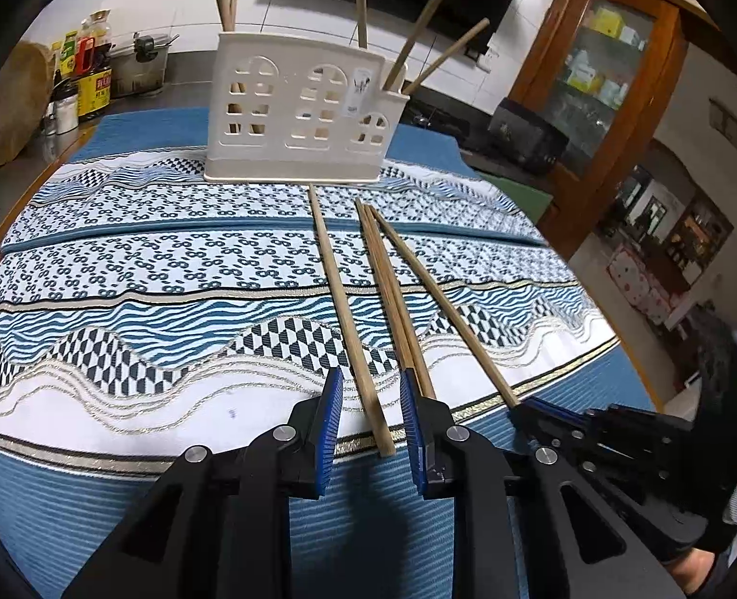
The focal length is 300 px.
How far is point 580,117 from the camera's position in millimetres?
872

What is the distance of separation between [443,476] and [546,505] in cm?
2.8

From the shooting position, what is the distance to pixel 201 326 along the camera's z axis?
145mm

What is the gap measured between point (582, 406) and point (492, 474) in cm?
20.6

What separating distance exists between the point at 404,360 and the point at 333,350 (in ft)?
0.134

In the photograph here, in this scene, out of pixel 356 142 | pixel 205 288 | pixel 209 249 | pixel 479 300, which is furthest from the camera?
pixel 356 142

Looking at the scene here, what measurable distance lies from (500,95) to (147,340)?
5.351 ft

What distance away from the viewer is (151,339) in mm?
128

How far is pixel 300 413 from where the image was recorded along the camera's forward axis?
0.093 metres

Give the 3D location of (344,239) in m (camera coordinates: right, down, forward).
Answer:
(-0.019, -0.048, 0.235)

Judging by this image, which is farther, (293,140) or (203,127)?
(203,127)

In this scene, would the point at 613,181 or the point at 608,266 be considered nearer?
the point at 613,181

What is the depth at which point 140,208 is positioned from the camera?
0.600 feet

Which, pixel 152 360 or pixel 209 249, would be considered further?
pixel 209 249

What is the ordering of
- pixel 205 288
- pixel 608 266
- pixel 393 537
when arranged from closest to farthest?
pixel 393 537, pixel 205 288, pixel 608 266

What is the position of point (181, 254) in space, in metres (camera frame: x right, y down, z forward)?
(-0.128, -0.031, 0.172)

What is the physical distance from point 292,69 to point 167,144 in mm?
207

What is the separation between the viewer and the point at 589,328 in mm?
273

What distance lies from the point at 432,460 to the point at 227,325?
129 mm

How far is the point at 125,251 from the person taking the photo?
0.157 meters

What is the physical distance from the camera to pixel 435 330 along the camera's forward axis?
199mm

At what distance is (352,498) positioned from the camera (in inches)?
4.43

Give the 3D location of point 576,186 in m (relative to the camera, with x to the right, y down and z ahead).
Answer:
(0.873, -0.479, 0.952)
